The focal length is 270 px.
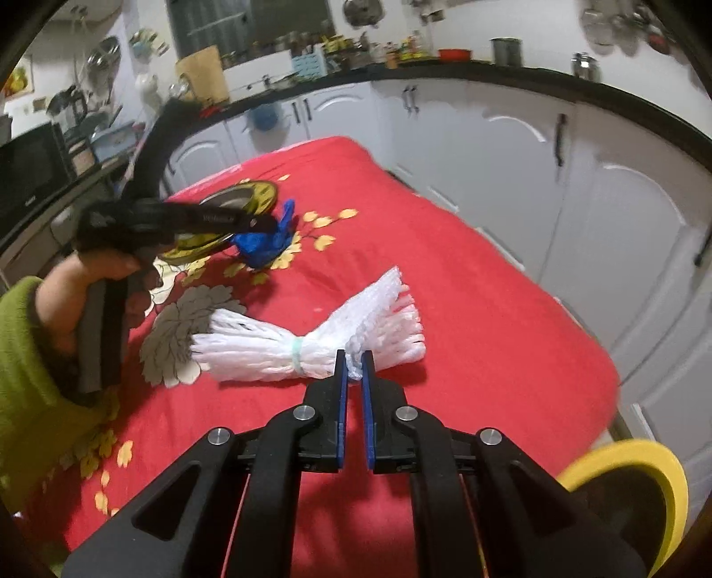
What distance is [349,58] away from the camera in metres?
1.369

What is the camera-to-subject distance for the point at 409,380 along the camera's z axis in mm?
148

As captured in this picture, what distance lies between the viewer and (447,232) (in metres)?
0.229

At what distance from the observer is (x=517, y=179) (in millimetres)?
610

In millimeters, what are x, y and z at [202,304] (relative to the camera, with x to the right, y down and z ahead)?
(-141, 12, 225)

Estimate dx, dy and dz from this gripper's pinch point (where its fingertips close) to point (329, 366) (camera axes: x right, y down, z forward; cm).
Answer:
(-1.4, 0.2, 1.0)

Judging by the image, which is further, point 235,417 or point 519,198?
point 519,198

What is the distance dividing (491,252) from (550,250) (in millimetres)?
560

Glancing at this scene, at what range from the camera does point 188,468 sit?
0.049 meters

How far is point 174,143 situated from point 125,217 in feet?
0.204

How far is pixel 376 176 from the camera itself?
344 millimetres

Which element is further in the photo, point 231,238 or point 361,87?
point 361,87

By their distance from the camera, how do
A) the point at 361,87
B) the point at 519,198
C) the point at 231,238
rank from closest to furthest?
the point at 231,238, the point at 519,198, the point at 361,87

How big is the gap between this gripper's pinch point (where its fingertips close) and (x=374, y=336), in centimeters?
1.7

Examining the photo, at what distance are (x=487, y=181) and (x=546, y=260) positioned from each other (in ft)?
1.029

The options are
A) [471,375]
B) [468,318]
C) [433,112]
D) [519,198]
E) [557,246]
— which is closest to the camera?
[471,375]

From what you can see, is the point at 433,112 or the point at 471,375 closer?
the point at 471,375

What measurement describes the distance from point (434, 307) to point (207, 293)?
0.203 meters

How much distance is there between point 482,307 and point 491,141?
727mm

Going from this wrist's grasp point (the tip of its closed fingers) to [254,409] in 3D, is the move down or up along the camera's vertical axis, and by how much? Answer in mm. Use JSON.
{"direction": "down", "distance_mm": 36}

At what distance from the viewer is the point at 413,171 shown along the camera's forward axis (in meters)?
1.257

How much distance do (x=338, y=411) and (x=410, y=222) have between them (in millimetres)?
203

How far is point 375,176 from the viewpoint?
0.344m

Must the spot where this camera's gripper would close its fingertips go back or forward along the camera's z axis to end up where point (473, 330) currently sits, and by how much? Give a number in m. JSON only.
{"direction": "forward", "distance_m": 0.031}

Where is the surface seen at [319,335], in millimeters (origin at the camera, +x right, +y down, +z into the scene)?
(-19, 24, 146)

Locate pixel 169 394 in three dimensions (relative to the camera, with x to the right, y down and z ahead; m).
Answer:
(-0.140, 0.078, 0.162)

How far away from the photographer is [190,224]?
0.485ft
